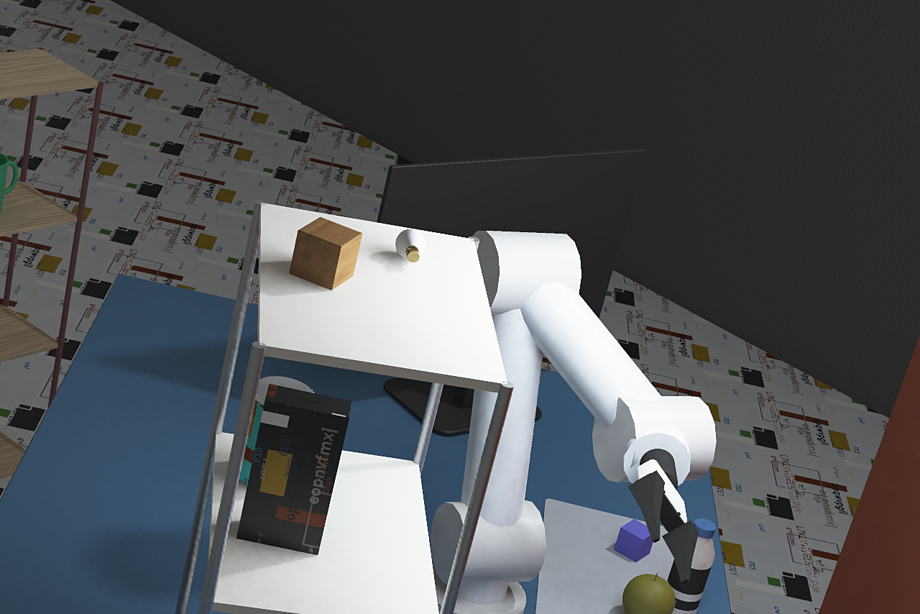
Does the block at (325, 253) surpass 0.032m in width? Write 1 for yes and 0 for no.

1

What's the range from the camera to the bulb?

1.99m

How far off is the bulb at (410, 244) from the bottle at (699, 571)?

0.81m

